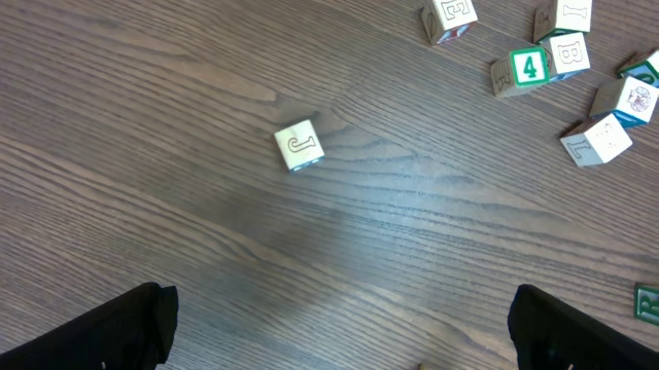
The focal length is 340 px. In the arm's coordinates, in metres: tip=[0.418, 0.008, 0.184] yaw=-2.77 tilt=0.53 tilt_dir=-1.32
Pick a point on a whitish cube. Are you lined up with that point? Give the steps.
Whitish cube: pixel (625, 98)
Spot straight below the gripper: (313, 240)
Offset right in the picture ≈ 0.254 m
Offset up in the picture ≈ 0.121 m
Picture right, in the arm's axes = (cos(yaw), sin(yaw)) = (cos(-2.77), sin(-2.77)) = (-0.932, -0.363)
Picture up, in the arm's axes = (-sin(yaw), cos(yaw)) = (0.363, -0.932)
Move = offset right * picture right + offset up * picture up = 0.254 * (-0.932, -0.363) + 0.121 * (0.363, -0.932) = (-0.193, -0.205) m
Target = tip + move = (0.418, 0.008) + (-0.193, -0.205) = (0.225, -0.197) m
Length of the move = sqrt((-0.193)^2 + (-0.205)^2) = 0.282 m
Lined up (within 0.02 m)? 0.282 >= 0.02, so no
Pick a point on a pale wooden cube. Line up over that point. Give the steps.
Pale wooden cube: pixel (598, 140)
Spot straight below the gripper: (313, 240)
Offset right in the picture ≈ 0.231 m
Offset up in the picture ≈ 0.085 m
Picture right, in the arm's axes = (cos(yaw), sin(yaw)) = (cos(-2.77), sin(-2.77)) = (-0.932, -0.363)
Picture up, in the arm's axes = (-sin(yaw), cos(yaw)) = (0.363, -0.932)
Move = offset right * picture right + offset up * picture up = 0.231 * (-0.932, -0.363) + 0.085 * (0.363, -0.932) = (-0.184, -0.163) m
Target = tip + move = (0.418, 0.008) + (-0.184, -0.163) = (0.234, -0.155) m
Length of the move = sqrt((-0.184)^2 + (-0.163)^2) = 0.246 m
Lined up to begin with (within 0.02 m)? 0.246 >= 0.02, so no
